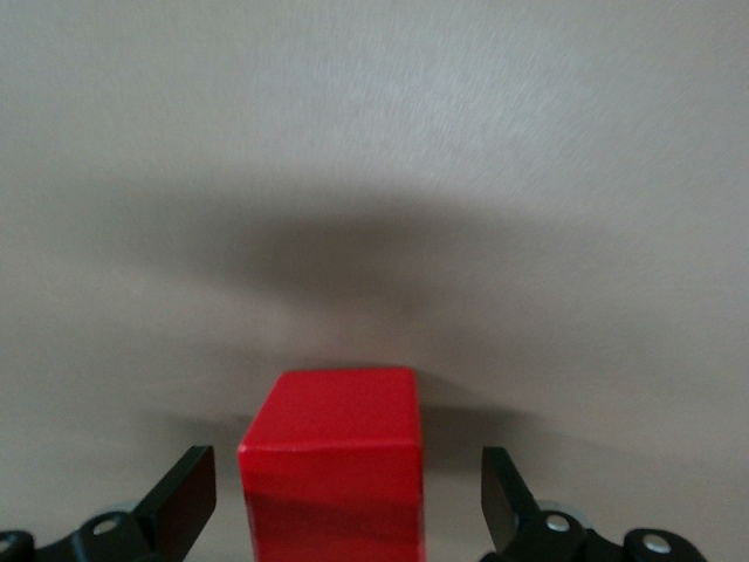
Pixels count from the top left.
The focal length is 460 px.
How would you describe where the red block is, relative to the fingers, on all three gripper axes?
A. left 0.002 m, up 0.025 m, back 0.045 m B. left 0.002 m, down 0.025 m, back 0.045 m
A.
